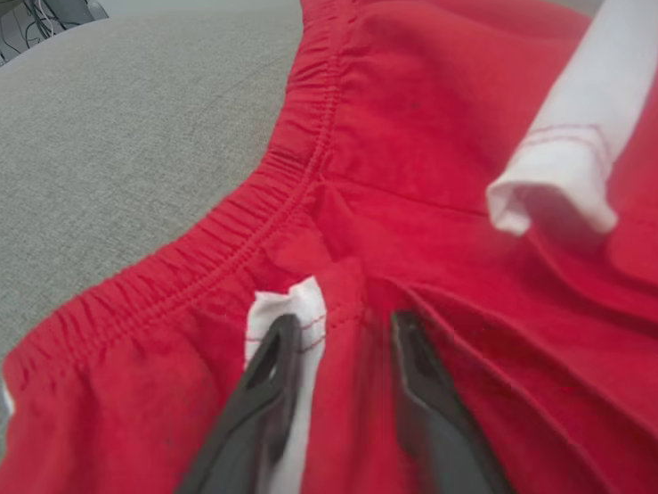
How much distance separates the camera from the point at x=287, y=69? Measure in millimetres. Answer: about 222 millimetres
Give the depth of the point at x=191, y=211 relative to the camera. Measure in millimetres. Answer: about 159 millimetres
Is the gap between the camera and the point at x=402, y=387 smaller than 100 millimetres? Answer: yes
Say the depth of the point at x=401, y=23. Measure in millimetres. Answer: about 132 millimetres
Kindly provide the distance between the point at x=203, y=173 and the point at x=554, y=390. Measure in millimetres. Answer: about 143 millimetres
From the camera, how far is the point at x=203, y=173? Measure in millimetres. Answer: about 175 millimetres
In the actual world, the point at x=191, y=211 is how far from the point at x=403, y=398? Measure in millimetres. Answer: about 113 millimetres
